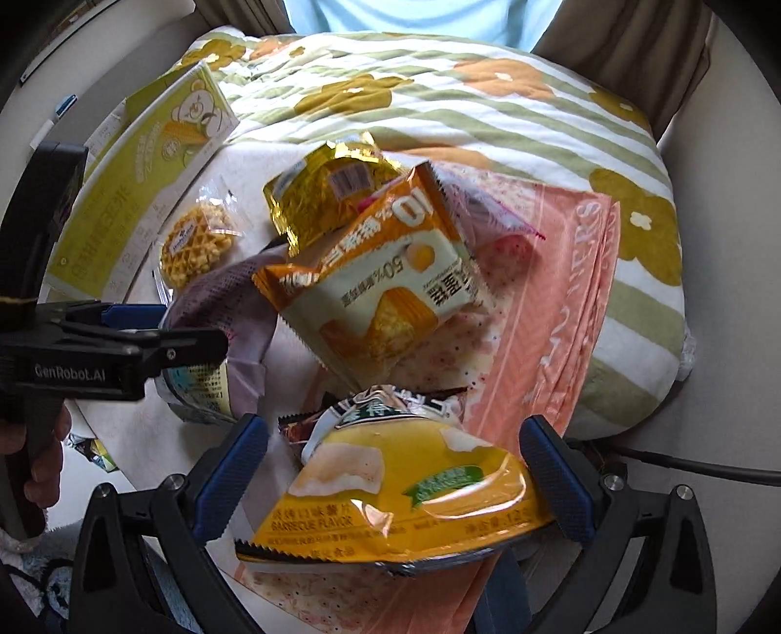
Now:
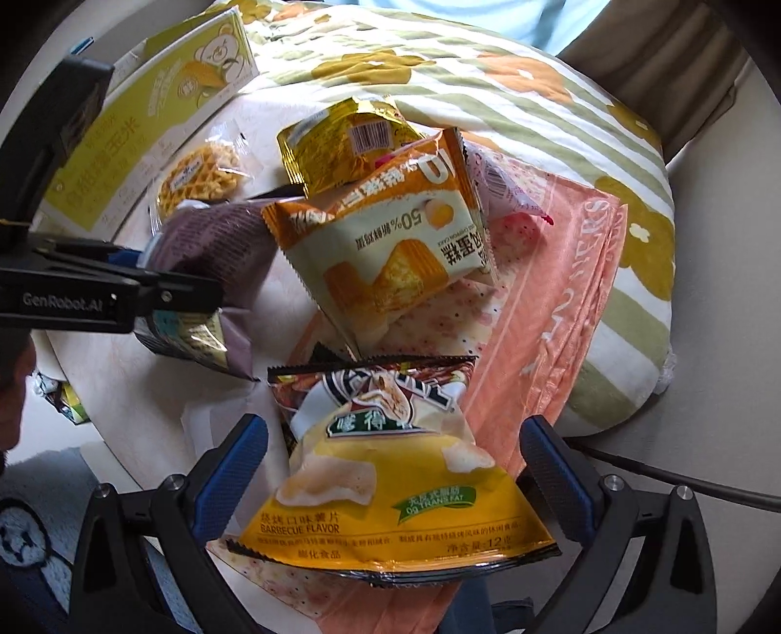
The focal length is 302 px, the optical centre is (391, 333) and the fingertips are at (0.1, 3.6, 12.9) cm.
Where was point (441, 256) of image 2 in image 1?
[428, 299]
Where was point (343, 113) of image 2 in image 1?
[320, 162]
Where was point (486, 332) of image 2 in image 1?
[488, 361]
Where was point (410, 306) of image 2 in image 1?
[407, 349]
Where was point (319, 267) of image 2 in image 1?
[313, 325]
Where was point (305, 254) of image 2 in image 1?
[299, 314]
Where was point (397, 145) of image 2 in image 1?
[378, 184]
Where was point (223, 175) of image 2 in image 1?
[217, 236]
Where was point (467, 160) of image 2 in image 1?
[444, 194]
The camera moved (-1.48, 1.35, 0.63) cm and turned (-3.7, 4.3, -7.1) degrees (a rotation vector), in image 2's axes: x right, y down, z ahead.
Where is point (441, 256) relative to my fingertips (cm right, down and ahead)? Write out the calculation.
In image 1: (428, 299)
Lens distortion: small
With the camera's turn undone = (428, 299) rotated by (3.7, -4.3, 7.1) degrees = (411, 283)
Shift in x = 411 − 441 = -30 px
Pixels from centre = 411 − 391 = 20 px
Depth = (focal length × move right − pixels from centre × move ahead) / shift = (302 × (-1.48) − 20 × 0.63) / (-30) = (-446.96 − 12.6) / (-30) = -459.56 / (-30) = 15.3 cm
Right of the camera ≈ 2.6 cm
Down from the camera ≈ -4.1 cm
From the fingertips = (right, down, depth) − fingertips = (2.6, -4.1, 15.3) − (0.1, 3.6, 12.9) = (2.5, -7.7, 2.4) cm
Between the fingers? no
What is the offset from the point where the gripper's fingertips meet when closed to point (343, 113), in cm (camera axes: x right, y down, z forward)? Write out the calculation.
In image 1: (320, 162)
Lens distortion: too large to triangulate
Estimated depth ≈ 17.4 cm
Right of the camera ≈ -3.5 cm
Down from the camera ≈ -16.0 cm
From the fingertips = (right, down, depth) − fingertips = (-3.5, -16.0, 17.4) − (0.1, 3.6, 12.9) = (-3.6, -19.6, 4.5) cm
Between the fingers? no
